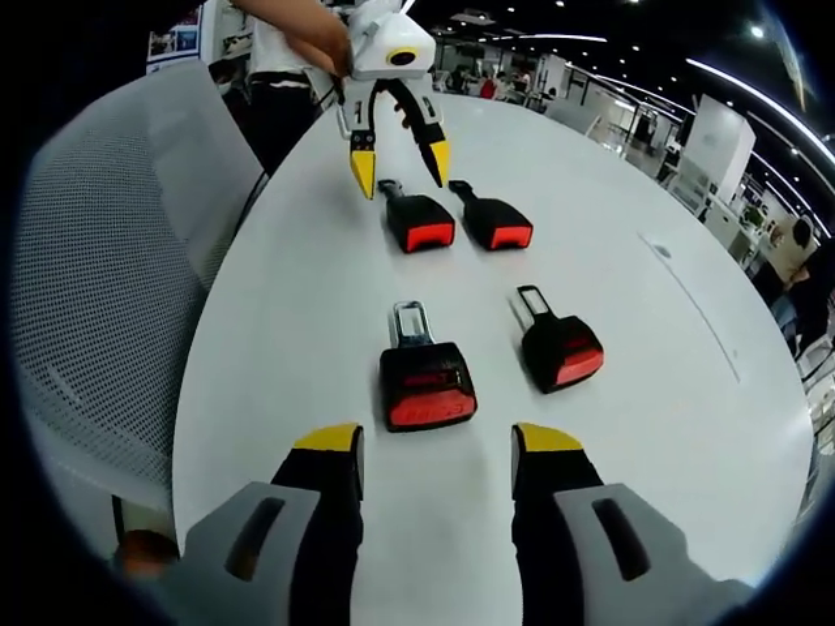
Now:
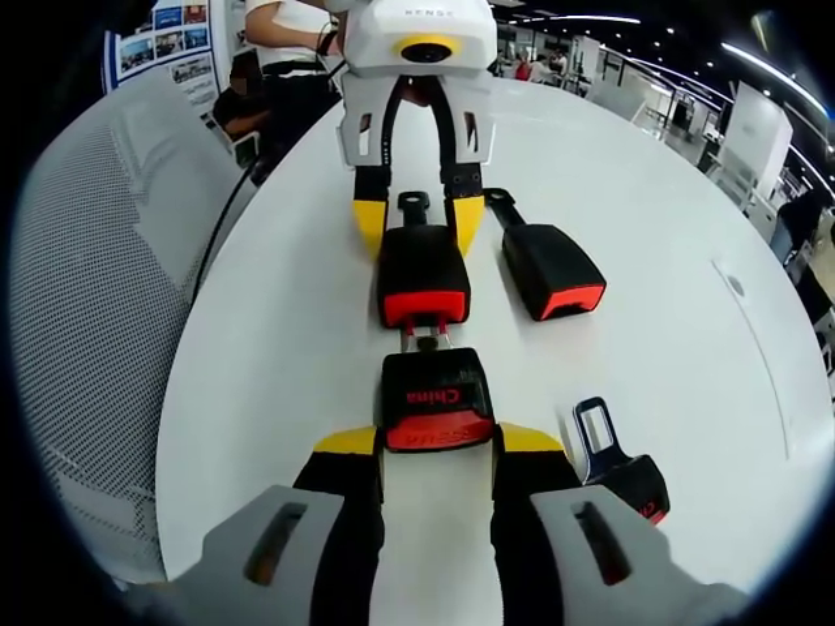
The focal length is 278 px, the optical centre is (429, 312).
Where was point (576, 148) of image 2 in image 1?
[524, 153]
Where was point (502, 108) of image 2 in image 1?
[465, 122]
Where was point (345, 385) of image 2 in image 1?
[368, 284]
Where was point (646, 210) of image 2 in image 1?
[579, 197]
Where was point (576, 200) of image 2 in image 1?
[519, 189]
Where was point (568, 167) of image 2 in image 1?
[515, 167]
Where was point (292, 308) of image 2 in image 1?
[323, 247]
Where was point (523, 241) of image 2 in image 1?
[478, 208]
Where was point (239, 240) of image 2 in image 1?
[264, 211]
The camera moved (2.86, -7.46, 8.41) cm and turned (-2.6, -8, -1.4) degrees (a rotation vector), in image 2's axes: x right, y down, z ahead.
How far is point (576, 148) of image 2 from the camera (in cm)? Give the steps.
In image 1: (524, 153)
Lens distortion: too large to triangulate
Estimated depth ~ 37.3 cm
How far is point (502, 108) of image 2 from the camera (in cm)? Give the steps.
In image 1: (465, 122)
Lens distortion: too large to triangulate
Estimated depth ~ 50.7 cm
